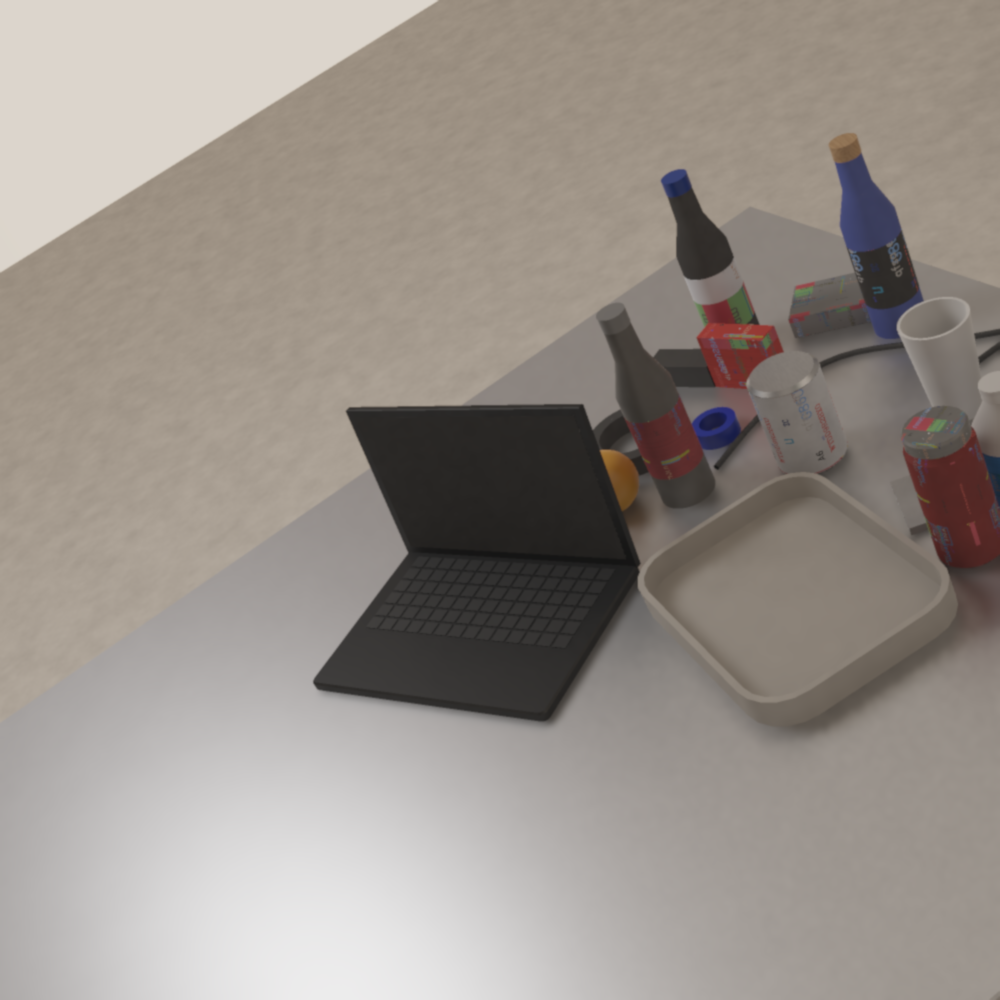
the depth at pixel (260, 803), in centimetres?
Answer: Roughly 156 cm.
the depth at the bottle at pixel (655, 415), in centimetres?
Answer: Roughly 158 cm.
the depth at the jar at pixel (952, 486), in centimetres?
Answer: Roughly 135 cm.
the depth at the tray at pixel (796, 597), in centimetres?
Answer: Roughly 146 cm.
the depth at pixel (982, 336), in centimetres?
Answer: Roughly 166 cm.
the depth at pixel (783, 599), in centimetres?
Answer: Roughly 147 cm.
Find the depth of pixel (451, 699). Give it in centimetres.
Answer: Roughly 154 cm.
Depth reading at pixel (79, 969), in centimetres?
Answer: Roughly 147 cm.
